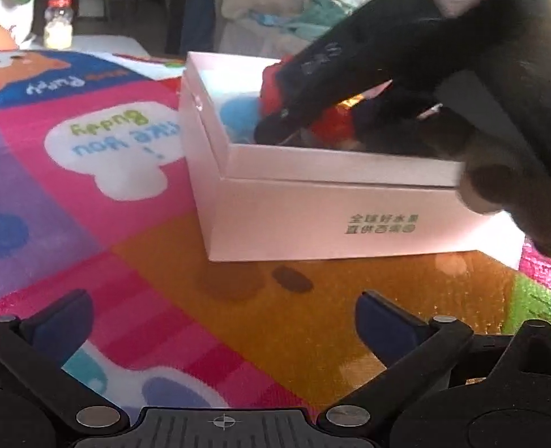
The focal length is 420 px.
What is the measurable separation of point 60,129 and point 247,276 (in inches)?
8.33

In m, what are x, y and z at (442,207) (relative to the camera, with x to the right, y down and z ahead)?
(0.103, -0.009, 0.246)

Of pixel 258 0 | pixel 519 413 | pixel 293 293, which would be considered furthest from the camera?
pixel 258 0

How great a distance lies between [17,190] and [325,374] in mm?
215

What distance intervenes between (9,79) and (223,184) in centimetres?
31.6

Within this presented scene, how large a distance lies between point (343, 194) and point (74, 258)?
5.68 inches

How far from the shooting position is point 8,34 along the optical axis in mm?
690

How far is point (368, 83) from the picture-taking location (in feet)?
0.599

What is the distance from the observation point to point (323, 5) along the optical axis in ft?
5.019

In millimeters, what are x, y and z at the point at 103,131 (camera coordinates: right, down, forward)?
(-144, -78, 330)

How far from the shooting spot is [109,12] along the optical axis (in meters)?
3.494

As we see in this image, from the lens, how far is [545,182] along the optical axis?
149 mm

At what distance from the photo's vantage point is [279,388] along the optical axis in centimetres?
16.9

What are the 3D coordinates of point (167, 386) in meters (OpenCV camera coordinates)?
(-0.042, 0.066, 0.158)

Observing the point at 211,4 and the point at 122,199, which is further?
the point at 211,4

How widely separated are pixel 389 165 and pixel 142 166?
0.583ft

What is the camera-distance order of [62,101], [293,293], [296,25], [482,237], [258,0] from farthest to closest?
[258,0]
[296,25]
[62,101]
[482,237]
[293,293]

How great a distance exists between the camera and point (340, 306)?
219mm

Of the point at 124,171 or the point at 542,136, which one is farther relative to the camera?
the point at 124,171

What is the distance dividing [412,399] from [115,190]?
9.48 inches

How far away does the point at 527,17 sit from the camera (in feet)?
0.437

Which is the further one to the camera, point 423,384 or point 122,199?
point 122,199

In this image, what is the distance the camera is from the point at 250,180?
199 millimetres
